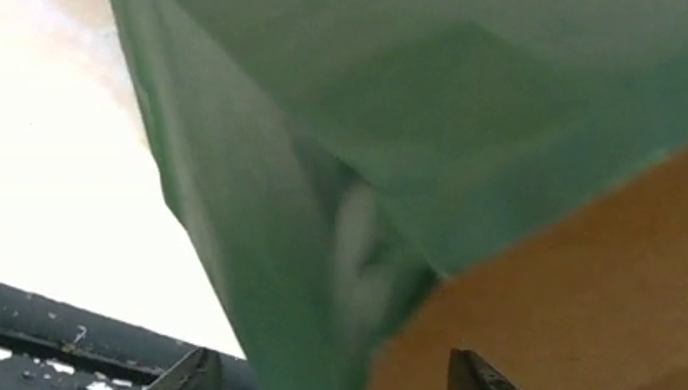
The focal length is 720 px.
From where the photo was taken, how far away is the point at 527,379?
0.224m

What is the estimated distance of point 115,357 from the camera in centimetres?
38.8

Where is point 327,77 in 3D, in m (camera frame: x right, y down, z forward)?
(-0.003, -0.023, 0.145)

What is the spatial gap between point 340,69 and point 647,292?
0.514ft

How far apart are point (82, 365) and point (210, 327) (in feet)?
0.237

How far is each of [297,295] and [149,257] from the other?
0.760 ft

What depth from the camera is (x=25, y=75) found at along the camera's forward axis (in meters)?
0.310

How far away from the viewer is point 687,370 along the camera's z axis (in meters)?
0.224

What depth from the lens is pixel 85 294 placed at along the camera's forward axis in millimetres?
362

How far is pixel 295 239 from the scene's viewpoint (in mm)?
150

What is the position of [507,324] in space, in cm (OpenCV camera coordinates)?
(5.5, 4.4, 24.0)

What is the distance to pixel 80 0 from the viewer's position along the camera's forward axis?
0.309m

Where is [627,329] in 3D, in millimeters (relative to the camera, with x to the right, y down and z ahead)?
(94, 45, 238)

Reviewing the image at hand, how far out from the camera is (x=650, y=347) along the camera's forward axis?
0.761 ft

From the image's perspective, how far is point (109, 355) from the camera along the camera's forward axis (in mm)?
385

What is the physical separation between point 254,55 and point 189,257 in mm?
238
